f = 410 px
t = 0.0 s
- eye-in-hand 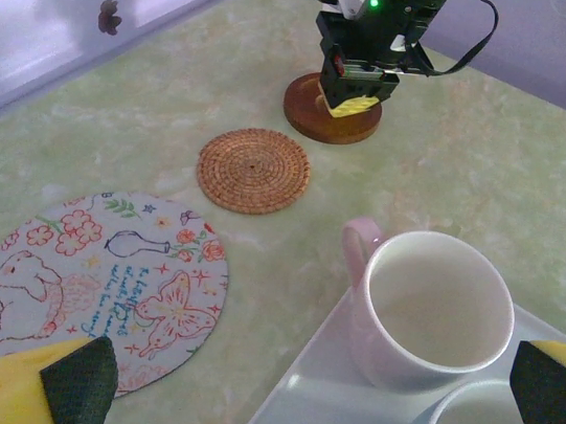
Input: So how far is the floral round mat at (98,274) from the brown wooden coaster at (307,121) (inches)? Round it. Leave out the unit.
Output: 10
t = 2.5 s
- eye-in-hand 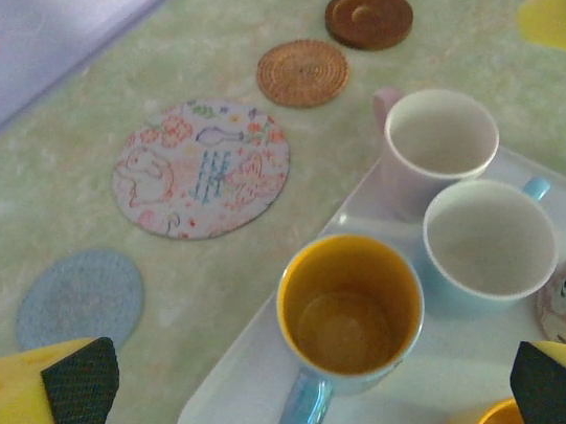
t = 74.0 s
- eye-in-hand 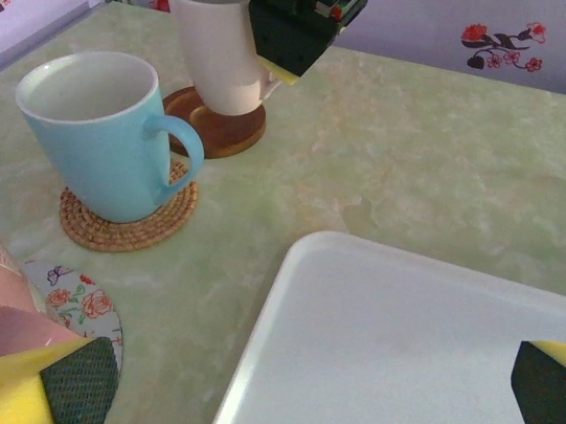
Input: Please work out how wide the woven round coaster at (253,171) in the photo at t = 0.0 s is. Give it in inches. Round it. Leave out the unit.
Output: 4
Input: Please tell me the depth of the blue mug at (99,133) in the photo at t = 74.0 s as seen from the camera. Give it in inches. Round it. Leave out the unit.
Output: 9
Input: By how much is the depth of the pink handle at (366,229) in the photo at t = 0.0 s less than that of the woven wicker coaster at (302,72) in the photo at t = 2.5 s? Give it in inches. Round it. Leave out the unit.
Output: 9
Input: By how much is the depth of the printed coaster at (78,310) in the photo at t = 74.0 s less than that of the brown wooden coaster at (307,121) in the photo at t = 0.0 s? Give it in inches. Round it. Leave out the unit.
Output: 6
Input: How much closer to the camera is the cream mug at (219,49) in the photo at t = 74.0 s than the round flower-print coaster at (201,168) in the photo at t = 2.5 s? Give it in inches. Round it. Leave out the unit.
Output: 5
